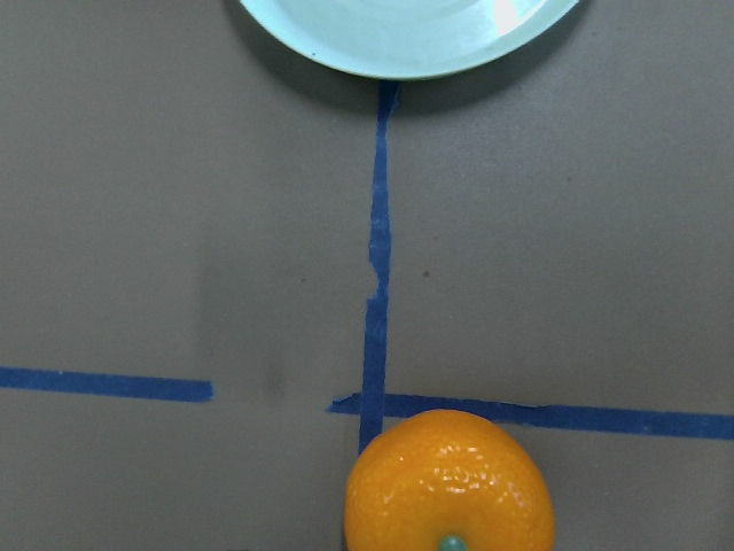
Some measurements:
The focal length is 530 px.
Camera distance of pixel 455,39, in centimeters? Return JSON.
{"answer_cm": 23.7}

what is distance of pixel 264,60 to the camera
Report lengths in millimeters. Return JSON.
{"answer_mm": 251}

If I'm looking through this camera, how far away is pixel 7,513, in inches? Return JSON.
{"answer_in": 9.6}

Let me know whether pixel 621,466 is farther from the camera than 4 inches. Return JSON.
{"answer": true}

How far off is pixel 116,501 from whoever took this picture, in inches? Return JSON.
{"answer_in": 9.4}

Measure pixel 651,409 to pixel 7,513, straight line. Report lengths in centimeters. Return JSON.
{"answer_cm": 28.9}

